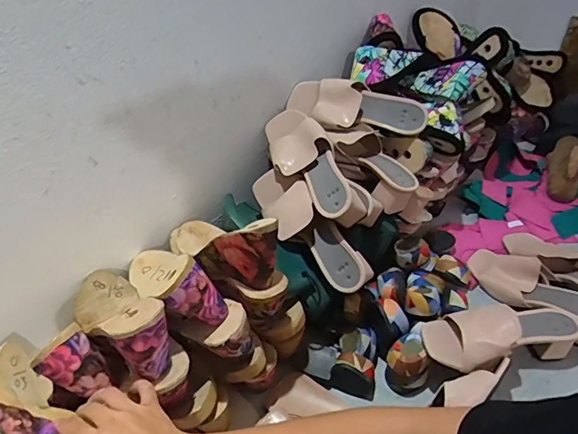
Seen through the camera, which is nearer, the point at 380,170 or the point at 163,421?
the point at 163,421

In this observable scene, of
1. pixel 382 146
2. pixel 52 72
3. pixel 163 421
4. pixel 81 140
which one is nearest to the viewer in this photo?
pixel 163 421

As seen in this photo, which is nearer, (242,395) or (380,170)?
(242,395)

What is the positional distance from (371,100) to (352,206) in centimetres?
20.4

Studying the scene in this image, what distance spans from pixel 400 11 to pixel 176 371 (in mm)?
828

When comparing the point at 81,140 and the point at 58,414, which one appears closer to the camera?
the point at 58,414

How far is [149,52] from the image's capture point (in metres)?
0.549

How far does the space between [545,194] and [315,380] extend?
2.072ft

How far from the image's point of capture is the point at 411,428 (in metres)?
0.345

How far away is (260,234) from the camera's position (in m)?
0.507

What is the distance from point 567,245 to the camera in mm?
817

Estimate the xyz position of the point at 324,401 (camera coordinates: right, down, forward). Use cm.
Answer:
(5.0, 26.2, 62.8)

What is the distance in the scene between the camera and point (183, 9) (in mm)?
557

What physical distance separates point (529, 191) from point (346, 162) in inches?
17.93

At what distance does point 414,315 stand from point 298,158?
29.9 cm

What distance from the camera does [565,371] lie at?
0.647 m

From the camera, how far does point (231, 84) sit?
2.185 ft

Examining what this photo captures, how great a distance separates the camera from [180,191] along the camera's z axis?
2.256ft

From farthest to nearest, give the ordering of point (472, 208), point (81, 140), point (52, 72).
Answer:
1. point (472, 208)
2. point (81, 140)
3. point (52, 72)

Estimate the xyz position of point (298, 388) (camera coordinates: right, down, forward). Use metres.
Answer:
(0.013, 0.251, 0.648)

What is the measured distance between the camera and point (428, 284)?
746 mm

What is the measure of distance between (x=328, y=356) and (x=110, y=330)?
34.6cm

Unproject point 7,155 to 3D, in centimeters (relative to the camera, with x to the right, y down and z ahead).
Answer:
(-30.3, -6.6, 47.8)
